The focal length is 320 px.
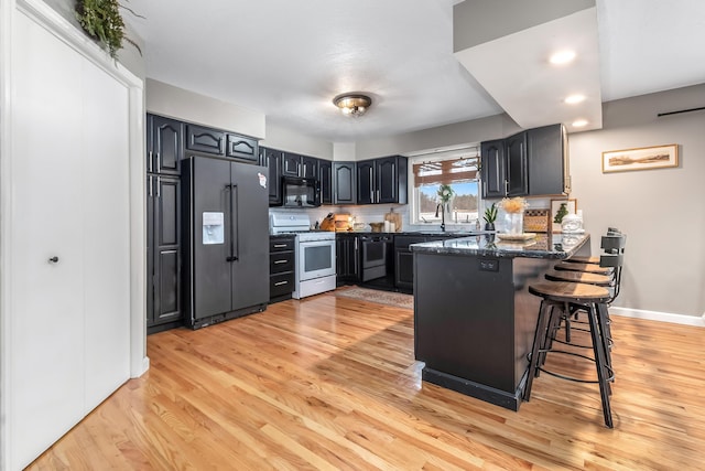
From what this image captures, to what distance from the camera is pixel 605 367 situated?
1.68 meters

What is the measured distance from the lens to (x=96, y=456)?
1.48m

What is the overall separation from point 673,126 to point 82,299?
535cm

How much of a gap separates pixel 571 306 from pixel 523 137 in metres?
2.72

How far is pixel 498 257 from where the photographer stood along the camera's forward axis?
1.83 meters

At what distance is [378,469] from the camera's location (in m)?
1.36

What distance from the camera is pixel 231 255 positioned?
141 inches

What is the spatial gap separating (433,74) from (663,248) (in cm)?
311

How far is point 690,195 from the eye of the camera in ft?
10.8

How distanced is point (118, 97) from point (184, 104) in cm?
142

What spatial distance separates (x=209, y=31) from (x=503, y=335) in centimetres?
290

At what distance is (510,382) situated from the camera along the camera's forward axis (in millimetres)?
1808

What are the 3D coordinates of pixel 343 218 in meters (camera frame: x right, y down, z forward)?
(-0.17, -0.30, 5.85)

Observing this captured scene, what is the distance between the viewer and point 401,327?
3.27 metres

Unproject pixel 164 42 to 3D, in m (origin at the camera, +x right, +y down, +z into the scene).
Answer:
(-1.48, -1.52, 2.51)

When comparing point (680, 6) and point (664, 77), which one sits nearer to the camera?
point (680, 6)

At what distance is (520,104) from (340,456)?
320cm

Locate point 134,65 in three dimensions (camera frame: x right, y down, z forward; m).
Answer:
(-1.52, -1.18, 2.22)

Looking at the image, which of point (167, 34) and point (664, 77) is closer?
point (167, 34)

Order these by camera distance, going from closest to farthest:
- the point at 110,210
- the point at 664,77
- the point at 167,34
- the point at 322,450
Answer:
the point at 322,450 → the point at 110,210 → the point at 167,34 → the point at 664,77

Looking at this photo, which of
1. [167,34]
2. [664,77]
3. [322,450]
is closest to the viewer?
[322,450]

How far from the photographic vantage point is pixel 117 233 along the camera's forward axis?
2.06 m

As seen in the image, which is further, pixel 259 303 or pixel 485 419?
pixel 259 303
